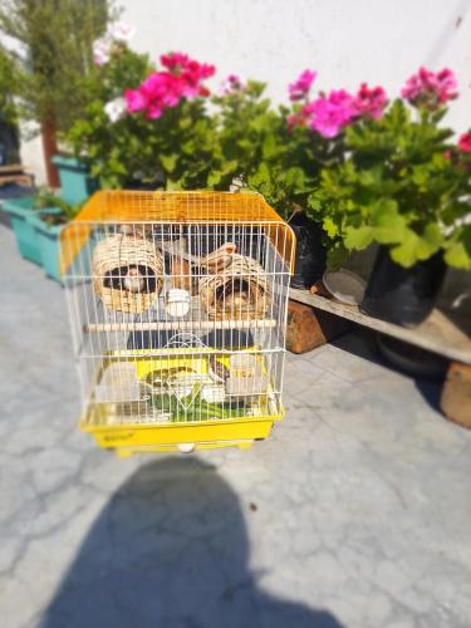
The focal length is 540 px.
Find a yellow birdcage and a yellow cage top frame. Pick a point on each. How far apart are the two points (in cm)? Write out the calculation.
Yellow birdcage: pixel (178, 317), depth ≈ 85.7 cm
Yellow cage top frame: pixel (176, 215), depth ≈ 91.4 cm
Gap in the image plane ≈ 17.1 cm
Depth gap = 91.4 - 85.7 = 5.7 cm
Total distance = √(gap in the image plane² + depth gap²) = √(17.1² + 5.7²) = 18.0 cm
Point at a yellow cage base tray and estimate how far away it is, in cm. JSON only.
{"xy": [171, 430], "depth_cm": 79.8}
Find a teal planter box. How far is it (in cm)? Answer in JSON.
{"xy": [47, 243], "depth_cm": 131.6}
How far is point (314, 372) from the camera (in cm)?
107.1
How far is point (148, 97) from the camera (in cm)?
95.7
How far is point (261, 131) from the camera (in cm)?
94.7
